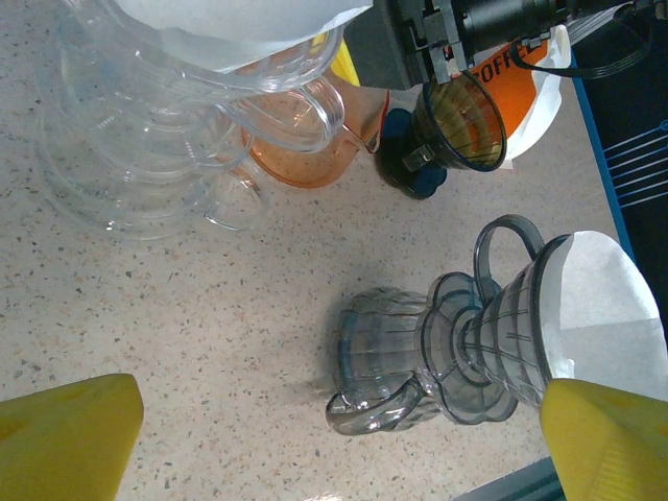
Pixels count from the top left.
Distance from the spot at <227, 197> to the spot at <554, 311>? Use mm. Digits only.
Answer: 225
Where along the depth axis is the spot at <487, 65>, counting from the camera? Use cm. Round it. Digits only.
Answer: 49
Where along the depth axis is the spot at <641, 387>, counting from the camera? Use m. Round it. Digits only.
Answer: 0.21
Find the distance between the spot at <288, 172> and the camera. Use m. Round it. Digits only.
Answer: 0.33
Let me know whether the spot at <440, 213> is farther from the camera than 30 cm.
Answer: Yes
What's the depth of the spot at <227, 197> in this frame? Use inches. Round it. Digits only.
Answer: 12
